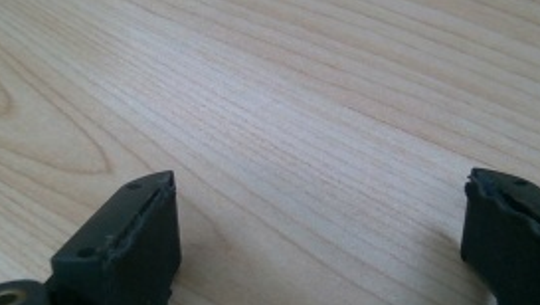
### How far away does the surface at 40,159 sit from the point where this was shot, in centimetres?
Maybe 12.2 cm.

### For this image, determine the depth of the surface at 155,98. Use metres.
Around 0.132 m.

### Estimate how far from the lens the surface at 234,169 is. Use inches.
Looks like 4.7 in.

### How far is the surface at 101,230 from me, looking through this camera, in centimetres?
The surface at 101,230 sits about 6.7 cm away.

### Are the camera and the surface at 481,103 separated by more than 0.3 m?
no

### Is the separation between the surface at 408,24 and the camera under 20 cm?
yes

